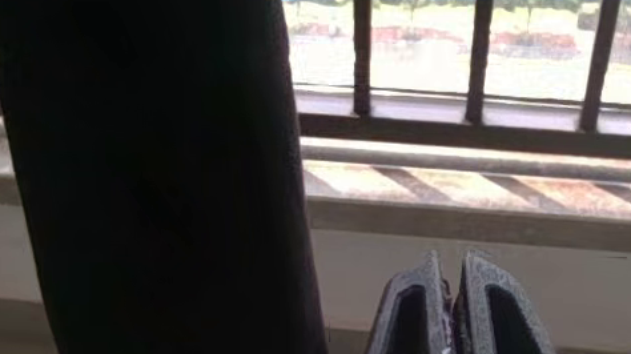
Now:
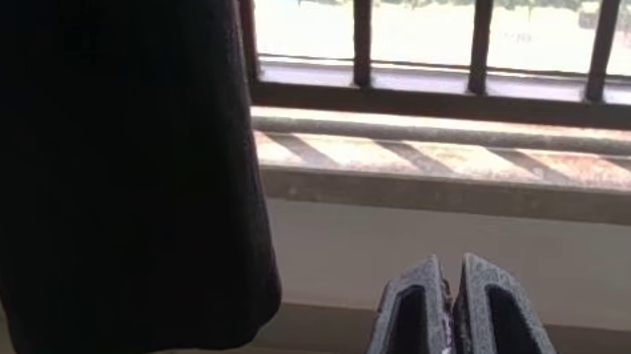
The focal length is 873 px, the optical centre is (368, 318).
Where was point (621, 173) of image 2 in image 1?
[614, 201]
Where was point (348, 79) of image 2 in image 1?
[348, 106]
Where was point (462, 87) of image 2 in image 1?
[460, 115]
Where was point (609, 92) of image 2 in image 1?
[603, 121]
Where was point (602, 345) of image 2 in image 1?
out of view
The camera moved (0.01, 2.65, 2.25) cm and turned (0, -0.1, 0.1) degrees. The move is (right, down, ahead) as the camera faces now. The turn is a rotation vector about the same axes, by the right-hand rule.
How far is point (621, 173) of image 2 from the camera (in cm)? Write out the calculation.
Same point in image 1: (614, 201)
Lens distortion: small
Without the rotation = (614, 201) rotated by (0, 0.1, -0.1) degrees = (615, 201)
Parallax in y = 201 - 173 = 28 px
Pixels from centre = 201 - 318 = -117 px
Depth = (focal length * move down - pixels from centre * move ahead) / parallax = (873 * 2.65 - (-117) * 2.25) / 28 = (2313.45 - (-263.25)) / 28 = 2576.7 / 28 = 92.0 cm
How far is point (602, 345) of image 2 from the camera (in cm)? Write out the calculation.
Same point in image 1: out of view, so can't triangulate
Estimated depth ~ 103.9 cm
